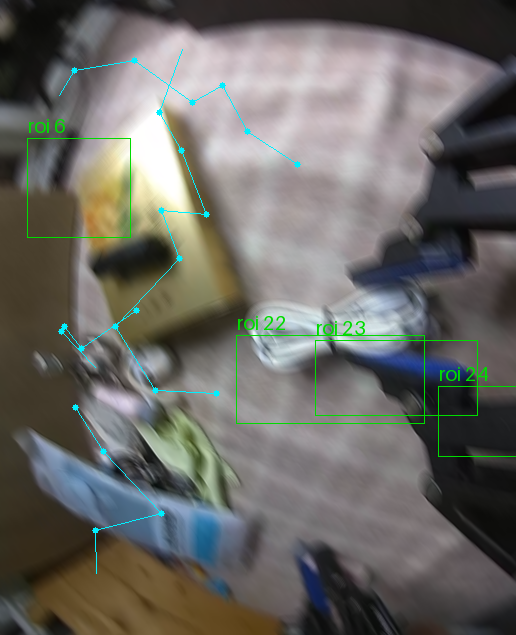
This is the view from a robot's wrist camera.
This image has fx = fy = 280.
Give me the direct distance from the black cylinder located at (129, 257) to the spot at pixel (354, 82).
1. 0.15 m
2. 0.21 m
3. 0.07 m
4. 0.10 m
1
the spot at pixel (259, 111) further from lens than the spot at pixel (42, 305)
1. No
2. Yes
1
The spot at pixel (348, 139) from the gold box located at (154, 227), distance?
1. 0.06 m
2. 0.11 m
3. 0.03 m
2
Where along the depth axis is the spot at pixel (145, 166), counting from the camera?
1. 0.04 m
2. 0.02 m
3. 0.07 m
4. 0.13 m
4
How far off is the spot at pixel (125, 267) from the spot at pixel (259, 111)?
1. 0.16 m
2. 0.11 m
2
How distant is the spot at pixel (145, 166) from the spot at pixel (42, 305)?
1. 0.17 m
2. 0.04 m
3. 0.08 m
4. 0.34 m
1
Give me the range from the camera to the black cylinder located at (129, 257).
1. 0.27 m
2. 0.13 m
2
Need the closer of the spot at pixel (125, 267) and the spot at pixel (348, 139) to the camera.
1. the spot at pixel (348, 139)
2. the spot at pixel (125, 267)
1
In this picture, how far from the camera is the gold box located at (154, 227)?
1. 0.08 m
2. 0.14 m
2
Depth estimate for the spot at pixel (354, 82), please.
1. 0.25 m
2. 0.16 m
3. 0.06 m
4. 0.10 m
4
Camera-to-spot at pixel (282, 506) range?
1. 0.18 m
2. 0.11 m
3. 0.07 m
1
